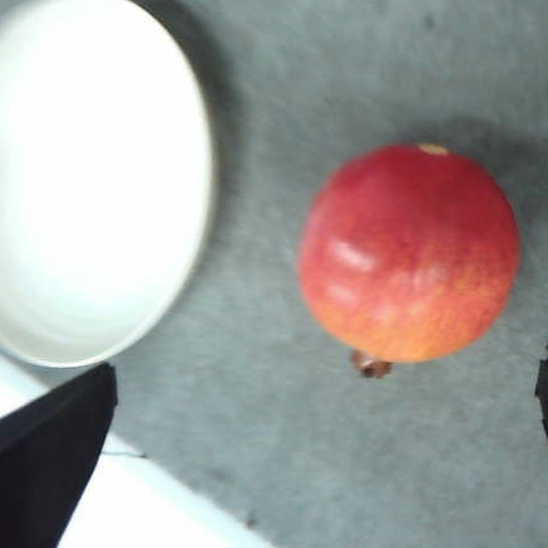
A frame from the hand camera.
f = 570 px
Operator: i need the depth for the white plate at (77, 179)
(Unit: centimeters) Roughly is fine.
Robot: Looks like 33 centimeters.
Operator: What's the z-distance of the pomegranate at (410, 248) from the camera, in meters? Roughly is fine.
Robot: I'd estimate 0.18 meters.
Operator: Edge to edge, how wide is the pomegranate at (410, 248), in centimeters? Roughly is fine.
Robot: Maybe 8 centimeters.
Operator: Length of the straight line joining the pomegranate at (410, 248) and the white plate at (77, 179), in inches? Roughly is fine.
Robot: About 9 inches.
